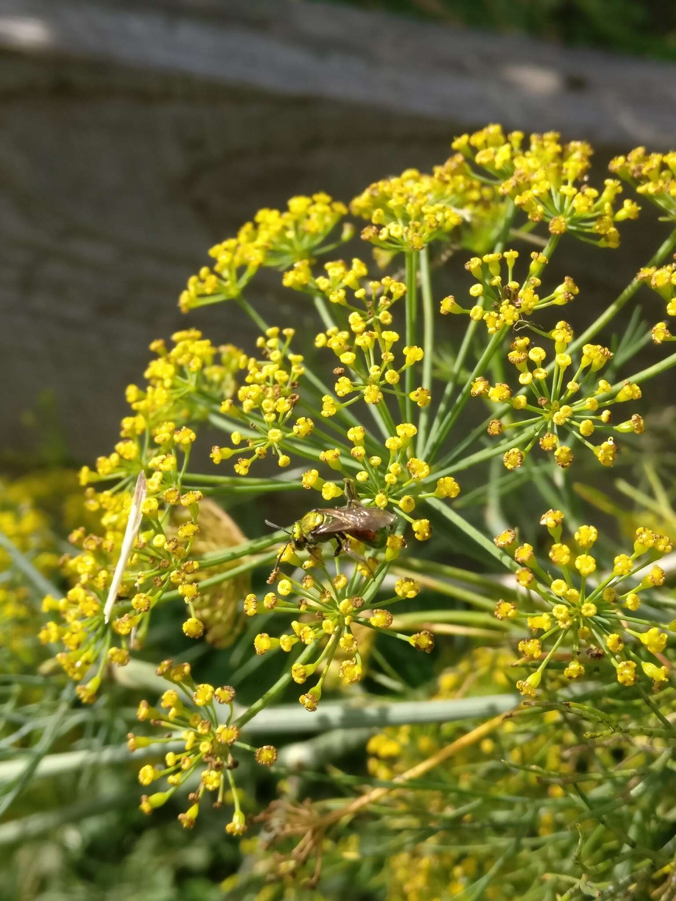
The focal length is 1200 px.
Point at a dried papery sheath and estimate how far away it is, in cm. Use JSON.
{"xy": [127, 542], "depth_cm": 9.8}
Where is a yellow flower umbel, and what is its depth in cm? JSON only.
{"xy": [331, 614], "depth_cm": 9.2}
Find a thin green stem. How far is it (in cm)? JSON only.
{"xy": [426, 342], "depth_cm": 10.8}
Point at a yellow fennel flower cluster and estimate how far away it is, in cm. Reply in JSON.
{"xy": [133, 593], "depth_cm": 10.2}
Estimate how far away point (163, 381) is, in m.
0.108
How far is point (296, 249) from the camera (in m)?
0.116
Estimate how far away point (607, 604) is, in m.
0.090
